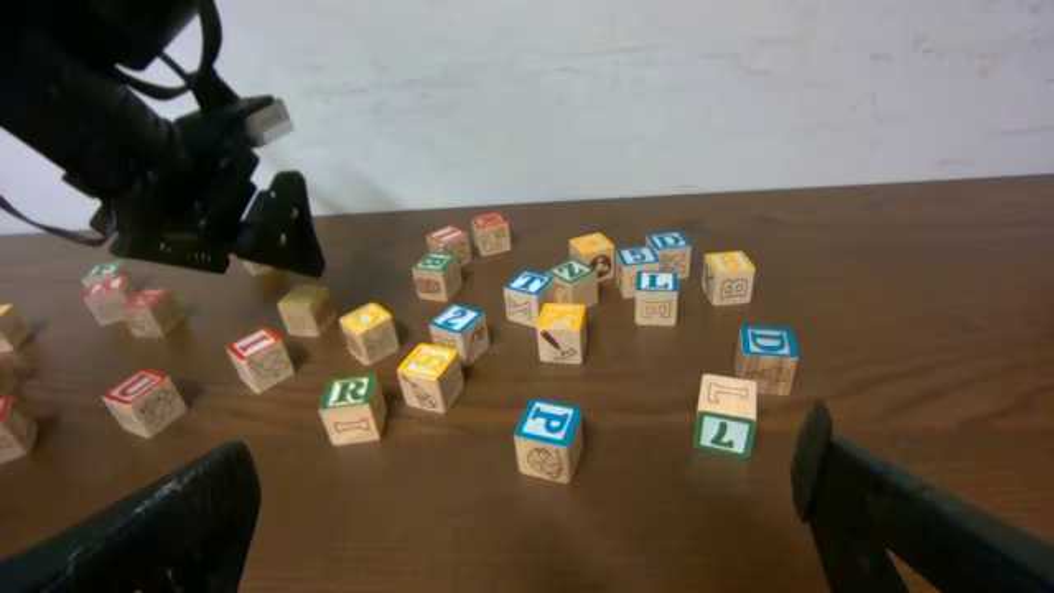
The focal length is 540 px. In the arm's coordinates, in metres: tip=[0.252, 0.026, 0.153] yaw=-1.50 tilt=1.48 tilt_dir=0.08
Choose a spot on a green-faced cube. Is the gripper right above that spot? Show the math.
Green-faced cube: pixel (723, 417)
Going straight down, the gripper lands: below the image
Offset right in the image ≈ 0.092 m
Offset up in the image ≈ 0.149 m
Image right, in the arm's axes = (cos(yaw), sin(yaw)) = (cos(-1.50), sin(-1.50)) = (0.071, -0.997)
Image up, in the arm's axes = (-sin(yaw), cos(yaw)) = (0.997, 0.071)
Move = offset right × image right + offset up × image up = 0.092 × (0.071, -0.997) + 0.149 × (0.997, 0.071) = (0.155, -0.081) m
Goal = tip + move = (0.252, 0.026) + (0.155, -0.081) = (0.407, -0.055) m
Length of the move = √(0.155² + (-0.081)²) = 0.175 m
Lined up (within 0.02 m)? 0.175 ≥ 0.02, so no
